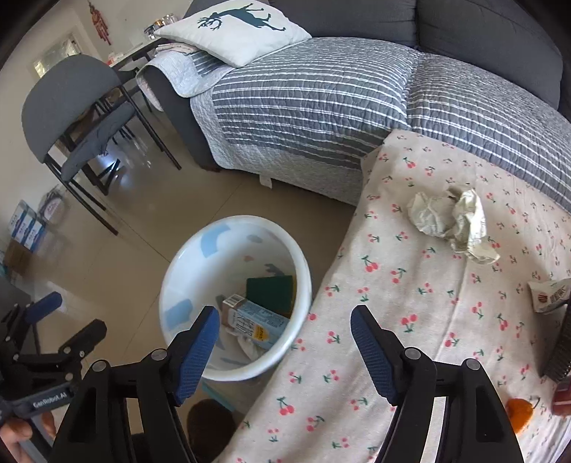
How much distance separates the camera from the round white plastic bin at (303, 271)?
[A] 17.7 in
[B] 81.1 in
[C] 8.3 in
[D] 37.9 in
C
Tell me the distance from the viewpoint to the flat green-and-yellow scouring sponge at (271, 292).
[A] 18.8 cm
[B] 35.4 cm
B
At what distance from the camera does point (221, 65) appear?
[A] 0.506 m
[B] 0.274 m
A
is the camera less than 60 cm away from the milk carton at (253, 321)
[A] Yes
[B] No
A
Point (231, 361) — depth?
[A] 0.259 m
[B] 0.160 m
A
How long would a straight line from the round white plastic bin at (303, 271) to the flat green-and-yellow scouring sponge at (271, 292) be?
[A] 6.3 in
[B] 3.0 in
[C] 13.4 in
A
